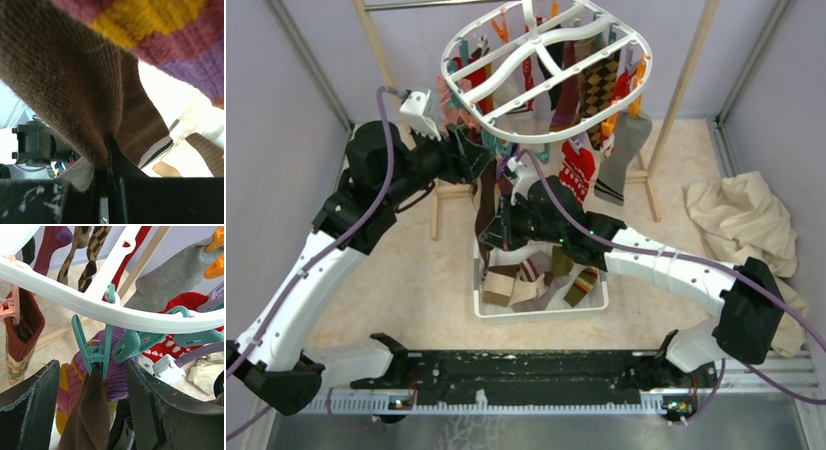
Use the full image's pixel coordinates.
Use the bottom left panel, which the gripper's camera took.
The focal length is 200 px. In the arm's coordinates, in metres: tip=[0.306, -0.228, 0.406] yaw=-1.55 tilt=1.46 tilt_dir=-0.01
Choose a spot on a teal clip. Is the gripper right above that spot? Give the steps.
Teal clip: at (95, 354)
Going straight down, the gripper lands at: (42, 436)
Error right in the picture ≈ 0.007 m
Error up in the picture ≈ 0.018 m
Picture right, in the arm's axes = (cos(yaw), sin(yaw)) = (cos(-1.55), sin(-1.55)) = (0.021, -1.000)
Picture up, in the arm's axes = (-sin(yaw), cos(yaw)) = (1.000, 0.021)
Move = error right × picture right + error up × picture up = 0.007 × (0.021, -1.000) + 0.018 × (1.000, 0.021) = (0.018, -0.007) m
Goal = tip + move = (0.306, -0.228) + (0.018, -0.007) = (0.324, -0.235) m
Distance to move = √(0.018² + (-0.007)²) = 0.019 m
Lined up (within 0.02 m)? 0.019 < 0.02, so yes
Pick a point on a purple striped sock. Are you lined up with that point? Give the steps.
Purple striped sock: at (118, 375)
Going straight down, the gripper lands at: (42, 436)
Error right in the picture ≈ 0.031 m
Error up in the picture ≈ 0.004 m
Picture right, in the arm's axes = (cos(yaw), sin(yaw)) = (cos(-1.55), sin(-1.55)) = (0.021, -1.000)
Picture up, in the arm's axes = (-sin(yaw), cos(yaw)) = (1.000, 0.021)
Move = error right × picture right + error up × picture up = 0.031 × (0.021, -1.000) + 0.004 × (1.000, 0.021) = (0.005, -0.031) m
Goal = tip + move = (0.306, -0.228) + (0.005, -0.031) = (0.311, -0.259) m
Distance to move = √(0.005² + (-0.031)²) = 0.031 m
Lined up (within 0.02 m)? 0.031 ≥ 0.02, so no
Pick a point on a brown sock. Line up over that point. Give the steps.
Brown sock: at (89, 413)
Going straight down, the gripper lands at: (42, 436)
Error right in the picture ≈ 0.011 m
Error up in the picture ≈ -0.024 m (measured in the arm's xy plane; from this camera angle, the point appears above the landing spot)
Picture right, in the arm's axes = (cos(yaw), sin(yaw)) = (cos(-1.55), sin(-1.55)) = (0.021, -1.000)
Picture up, in the arm's axes = (-sin(yaw), cos(yaw)) = (1.000, 0.021)
Move = error right × picture right + error up × picture up = 0.011 × (0.021, -1.000) + (-0.024) × (1.000, 0.021) = (-0.024, -0.012) m
Goal = tip + move = (0.306, -0.228) + (-0.024, -0.012) = (0.282, -0.240) m
Distance to move = √((-0.024)² + (-0.012)²) = 0.027 m
Already lined up (within 0.02 m)? 0.027 ≥ 0.02, so no
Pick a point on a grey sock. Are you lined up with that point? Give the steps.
Grey sock: at (171, 277)
Going straight down, the gripper lands at: (42, 436)
Error right in the picture ≈ 0.154 m
Error up in the picture ≈ 0.208 m
Picture right, in the arm's axes = (cos(yaw), sin(yaw)) = (cos(-1.55), sin(-1.55)) = (0.021, -1.000)
Picture up, in the arm's axes = (-sin(yaw), cos(yaw)) = (1.000, 0.021)
Move = error right × picture right + error up × picture up = 0.154 × (0.021, -1.000) + 0.208 × (1.000, 0.021) = (0.211, -0.150) m
Goal = tip + move = (0.306, -0.228) + (0.211, -0.150) = (0.517, -0.378) m
Distance to move = √(0.211² + (-0.150)²) = 0.259 m
Lined up (within 0.02 m)? 0.259 ≥ 0.02, so no
